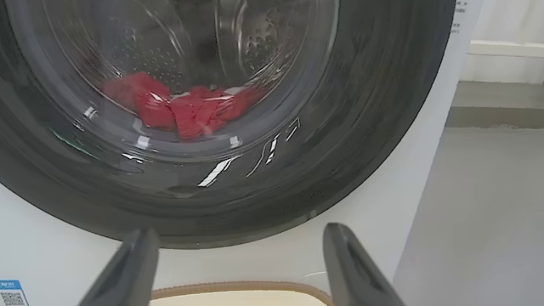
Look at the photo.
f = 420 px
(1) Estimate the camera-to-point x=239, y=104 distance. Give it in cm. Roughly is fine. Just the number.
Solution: 47
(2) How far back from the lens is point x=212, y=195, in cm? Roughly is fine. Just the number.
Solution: 46
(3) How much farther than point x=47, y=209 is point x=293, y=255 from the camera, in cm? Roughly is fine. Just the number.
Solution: 11
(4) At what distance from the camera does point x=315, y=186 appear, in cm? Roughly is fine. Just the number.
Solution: 46
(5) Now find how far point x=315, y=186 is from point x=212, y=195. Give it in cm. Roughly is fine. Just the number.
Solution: 11
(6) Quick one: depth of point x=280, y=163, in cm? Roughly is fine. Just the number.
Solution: 46
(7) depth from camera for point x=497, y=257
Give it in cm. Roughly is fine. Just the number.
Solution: 86
